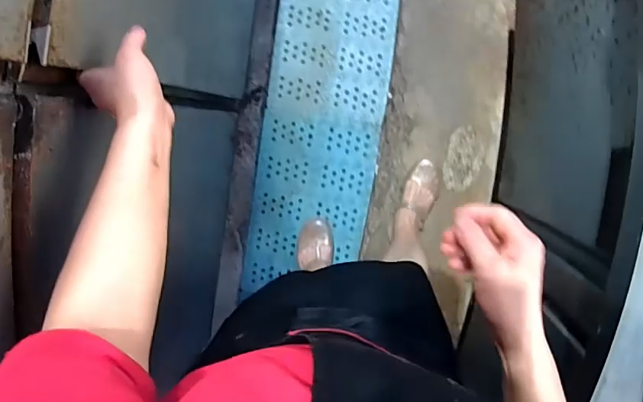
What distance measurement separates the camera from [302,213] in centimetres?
121.5

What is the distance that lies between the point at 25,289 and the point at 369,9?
3.361ft

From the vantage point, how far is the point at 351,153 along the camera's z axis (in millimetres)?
1187

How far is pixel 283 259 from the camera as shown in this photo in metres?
1.231

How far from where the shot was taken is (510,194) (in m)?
0.926

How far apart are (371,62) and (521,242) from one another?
865mm

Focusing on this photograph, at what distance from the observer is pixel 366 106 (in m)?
1.153

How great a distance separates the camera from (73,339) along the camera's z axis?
0.238 meters

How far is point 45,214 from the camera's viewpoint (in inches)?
15.42

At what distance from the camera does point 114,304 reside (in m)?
0.303

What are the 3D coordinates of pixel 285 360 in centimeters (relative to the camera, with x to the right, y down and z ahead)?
(-1.8, 8.5, 24.3)

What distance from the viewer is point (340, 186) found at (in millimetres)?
1204

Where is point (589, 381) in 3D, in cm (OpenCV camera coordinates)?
(30.4, 17.9, 42.8)

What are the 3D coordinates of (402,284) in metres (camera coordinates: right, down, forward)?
(0.130, 0.129, 0.731)

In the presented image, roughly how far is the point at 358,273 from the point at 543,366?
1.360 ft
